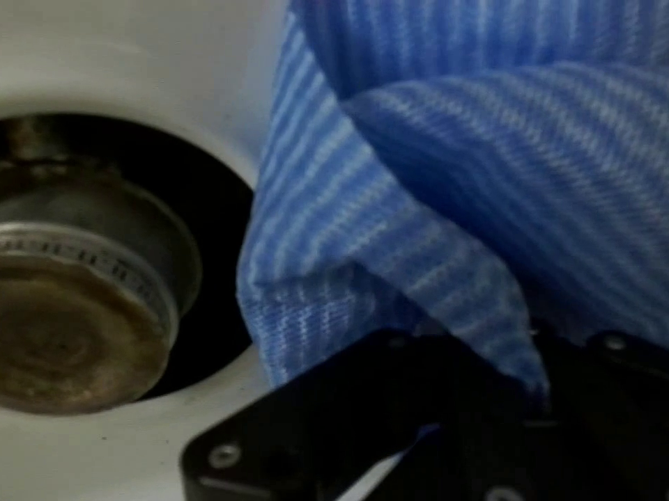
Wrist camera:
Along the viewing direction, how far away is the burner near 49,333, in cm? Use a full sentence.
The burner near 49,333 is at a depth of 13.0 cm.
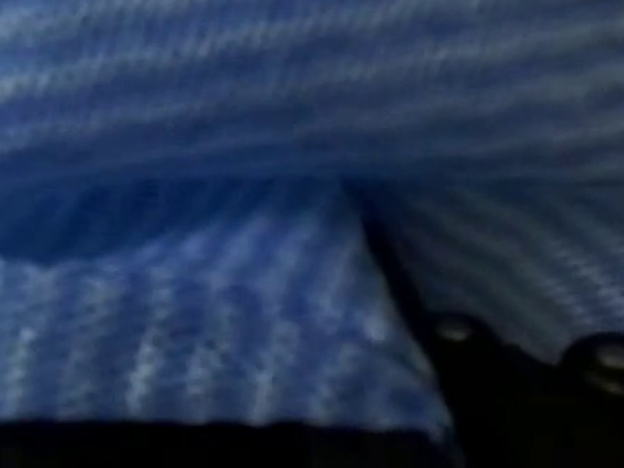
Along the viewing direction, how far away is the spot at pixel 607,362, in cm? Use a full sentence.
The spot at pixel 607,362 is at a depth of 12.7 cm.
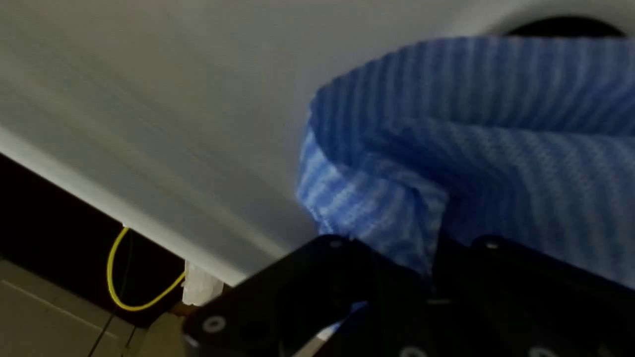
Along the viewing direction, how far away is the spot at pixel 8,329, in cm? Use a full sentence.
The spot at pixel 8,329 is at a depth of 114.0 cm.
